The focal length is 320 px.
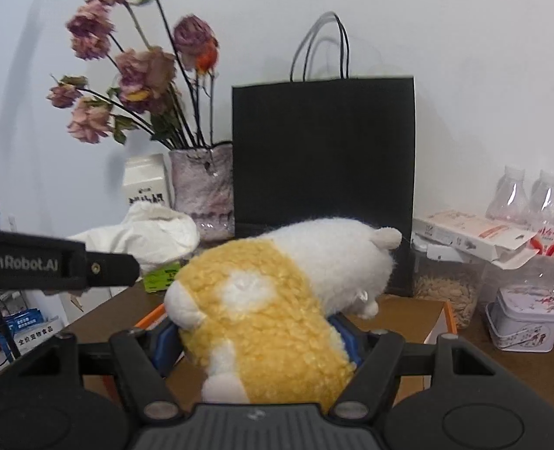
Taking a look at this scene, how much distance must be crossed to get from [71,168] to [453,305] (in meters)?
1.011

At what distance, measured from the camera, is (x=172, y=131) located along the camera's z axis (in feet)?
1.603

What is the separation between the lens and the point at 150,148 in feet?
2.206

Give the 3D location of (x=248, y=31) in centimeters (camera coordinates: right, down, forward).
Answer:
(-4.6, -34.4, 50.0)

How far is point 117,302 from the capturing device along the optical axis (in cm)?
51.2

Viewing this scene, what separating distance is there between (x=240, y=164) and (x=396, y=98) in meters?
0.235

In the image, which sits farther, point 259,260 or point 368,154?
point 368,154

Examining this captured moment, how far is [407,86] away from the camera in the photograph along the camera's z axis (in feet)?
1.063

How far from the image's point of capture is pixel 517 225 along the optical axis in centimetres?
36.5

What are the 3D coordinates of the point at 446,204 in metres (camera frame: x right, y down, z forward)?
(0.265, -0.033, 0.459)

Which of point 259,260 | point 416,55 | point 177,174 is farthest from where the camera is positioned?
point 177,174

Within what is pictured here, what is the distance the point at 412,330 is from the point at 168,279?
0.406 m

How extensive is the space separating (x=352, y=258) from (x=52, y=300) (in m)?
1.524

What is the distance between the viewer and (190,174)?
1.578 ft

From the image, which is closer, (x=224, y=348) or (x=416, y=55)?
(x=224, y=348)

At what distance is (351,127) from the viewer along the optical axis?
377mm

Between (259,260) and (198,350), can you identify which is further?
(259,260)

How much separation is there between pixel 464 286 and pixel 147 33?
76.2 centimetres

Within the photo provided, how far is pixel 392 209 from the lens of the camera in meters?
0.379

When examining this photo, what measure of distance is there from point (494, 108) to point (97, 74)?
860mm

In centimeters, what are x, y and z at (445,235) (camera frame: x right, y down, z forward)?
(21.3, 1.2, 37.0)

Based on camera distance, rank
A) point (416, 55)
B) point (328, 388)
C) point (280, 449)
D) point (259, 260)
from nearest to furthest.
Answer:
point (280, 449) < point (328, 388) < point (259, 260) < point (416, 55)

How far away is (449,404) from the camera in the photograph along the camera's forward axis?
0.172 feet
